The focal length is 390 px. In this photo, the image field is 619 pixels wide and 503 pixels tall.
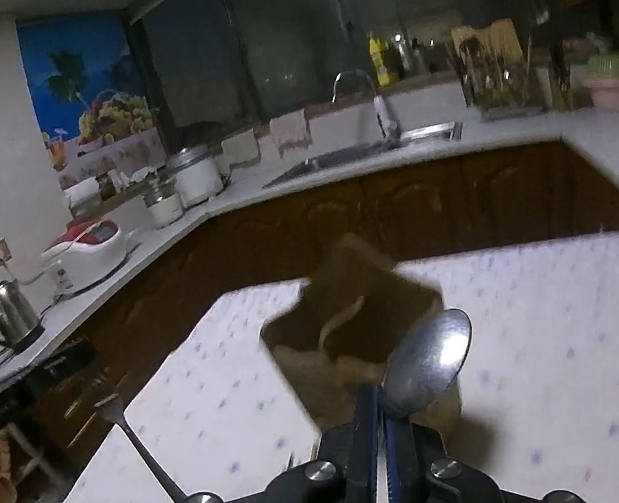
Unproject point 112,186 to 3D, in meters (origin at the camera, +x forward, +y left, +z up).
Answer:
(1.828, 1.051, 0.363)

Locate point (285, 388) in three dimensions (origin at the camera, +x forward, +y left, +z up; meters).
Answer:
(0.456, 0.033, -0.168)

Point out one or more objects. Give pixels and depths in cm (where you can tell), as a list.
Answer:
- fork (136, 438)
- spoon (430, 363): 10.4 cm
- wooden caddy (361, 341): 30.4 cm

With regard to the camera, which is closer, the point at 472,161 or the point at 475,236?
the point at 472,161

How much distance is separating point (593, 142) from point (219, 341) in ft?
3.263

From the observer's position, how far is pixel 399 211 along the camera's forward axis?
133.6 cm

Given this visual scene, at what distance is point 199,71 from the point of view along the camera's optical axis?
2158 mm

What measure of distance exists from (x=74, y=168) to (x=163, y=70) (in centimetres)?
92.5

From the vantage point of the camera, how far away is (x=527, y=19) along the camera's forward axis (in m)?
1.354

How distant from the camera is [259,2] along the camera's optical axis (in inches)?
72.91

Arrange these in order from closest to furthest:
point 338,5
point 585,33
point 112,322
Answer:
point 112,322
point 585,33
point 338,5

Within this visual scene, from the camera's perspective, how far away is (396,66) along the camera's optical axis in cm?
163.8

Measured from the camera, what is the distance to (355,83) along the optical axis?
1.783m

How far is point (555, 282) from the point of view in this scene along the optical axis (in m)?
0.430

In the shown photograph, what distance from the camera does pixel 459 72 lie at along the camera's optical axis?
4.456 feet

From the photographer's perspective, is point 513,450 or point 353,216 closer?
point 513,450

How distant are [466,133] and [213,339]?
1.156 meters

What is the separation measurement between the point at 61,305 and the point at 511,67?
1957mm
